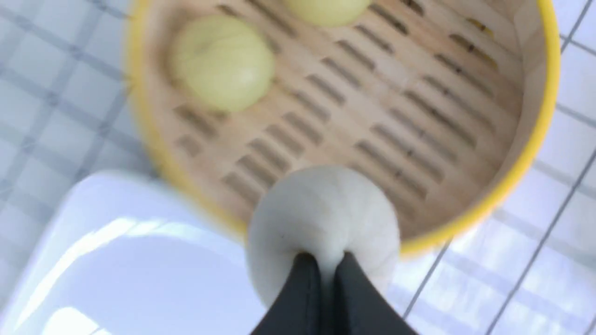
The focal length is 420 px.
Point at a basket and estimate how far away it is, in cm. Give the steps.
Pixel: (410, 97)
Endpoints: (139, 126), (547, 126)
Size in pixels = 547 - 139 = 408 px
Real size: about 20.7 cm
Depth = focal length * real size / size in pixels = 420 * 20.7 / 408 = 21.3 cm
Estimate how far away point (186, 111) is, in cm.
24.0
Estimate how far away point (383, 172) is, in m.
0.230
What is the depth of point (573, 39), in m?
0.250
